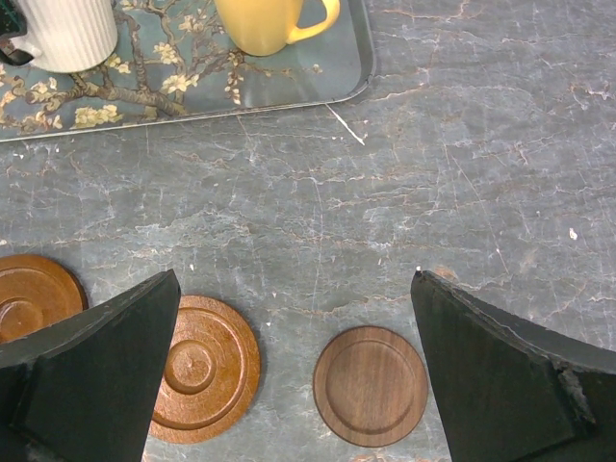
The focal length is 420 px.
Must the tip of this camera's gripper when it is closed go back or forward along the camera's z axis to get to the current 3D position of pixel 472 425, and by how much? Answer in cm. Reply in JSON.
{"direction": "back", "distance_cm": 4.9}

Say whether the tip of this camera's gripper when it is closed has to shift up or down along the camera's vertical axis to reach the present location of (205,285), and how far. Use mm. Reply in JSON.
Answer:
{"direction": "down", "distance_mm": 28}

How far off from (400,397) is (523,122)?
0.902ft

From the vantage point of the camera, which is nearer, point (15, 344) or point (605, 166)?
point (15, 344)

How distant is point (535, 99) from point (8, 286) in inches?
19.45

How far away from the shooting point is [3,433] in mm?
61

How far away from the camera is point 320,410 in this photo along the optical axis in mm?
317

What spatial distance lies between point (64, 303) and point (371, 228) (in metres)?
0.26

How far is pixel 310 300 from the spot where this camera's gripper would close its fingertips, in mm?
198

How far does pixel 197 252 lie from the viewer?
1.142 ft

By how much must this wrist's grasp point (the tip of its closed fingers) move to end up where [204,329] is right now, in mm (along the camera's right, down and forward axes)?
(-76, 60, 174)

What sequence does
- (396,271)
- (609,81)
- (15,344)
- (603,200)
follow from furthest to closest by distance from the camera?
(609,81), (603,200), (396,271), (15,344)

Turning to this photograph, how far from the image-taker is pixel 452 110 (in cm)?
39.4

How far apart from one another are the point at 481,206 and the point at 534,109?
11.6 cm

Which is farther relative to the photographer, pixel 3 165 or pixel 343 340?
pixel 3 165

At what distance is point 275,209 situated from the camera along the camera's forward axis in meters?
0.36

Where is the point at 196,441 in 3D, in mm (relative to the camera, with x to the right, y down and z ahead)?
(-82, 155, 303)

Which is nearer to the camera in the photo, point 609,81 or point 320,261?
point 320,261

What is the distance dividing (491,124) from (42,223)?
411 millimetres

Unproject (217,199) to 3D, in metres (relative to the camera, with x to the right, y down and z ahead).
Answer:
(-0.079, -0.027, 0.361)

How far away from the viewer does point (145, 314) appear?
0.12m

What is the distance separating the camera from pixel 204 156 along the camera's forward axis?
0.37 m

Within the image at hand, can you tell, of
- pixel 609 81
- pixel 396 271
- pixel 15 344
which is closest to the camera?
pixel 15 344

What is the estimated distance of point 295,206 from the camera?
1.189ft

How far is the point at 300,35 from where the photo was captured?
0.36 meters

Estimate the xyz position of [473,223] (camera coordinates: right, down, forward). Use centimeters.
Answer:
(14.4, -0.6, 36.6)

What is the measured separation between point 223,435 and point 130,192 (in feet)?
0.71
